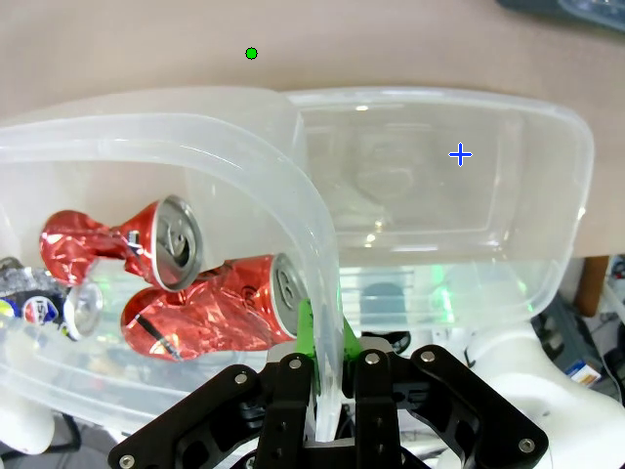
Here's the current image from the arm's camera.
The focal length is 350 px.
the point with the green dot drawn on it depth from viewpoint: 29.4cm
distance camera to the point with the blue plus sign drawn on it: 32.6cm
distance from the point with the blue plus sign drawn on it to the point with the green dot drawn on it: 22.5cm
